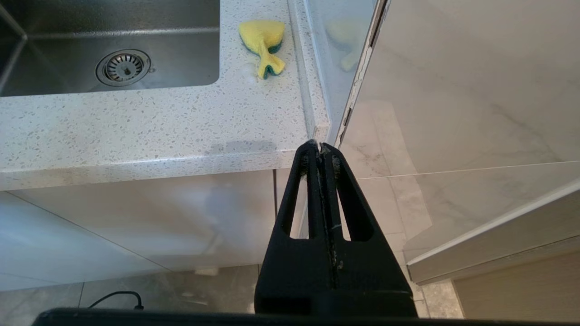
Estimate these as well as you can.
Quick one: the spot at pixel (478, 43) or the spot at pixel (83, 121), which is farther out from the camera?
the spot at pixel (83, 121)
I want the one farther from the camera, the spot at pixel (16, 40) or the spot at pixel (357, 106).
the spot at pixel (16, 40)
From where the camera stands, is the spot at pixel (291, 63) or the spot at pixel (492, 279) closer?
the spot at pixel (291, 63)
I want to know how far the spot at pixel (472, 262) is from the camera. Give it in m.
0.794 m
Determine the distance from the spot at pixel (83, 121) to the spot at pixel (492, 279). Give it in m.
1.050 m
Can you estimate how far the spot at pixel (472, 262) is from the spot at pixel (16, 40), in m?
1.232 m
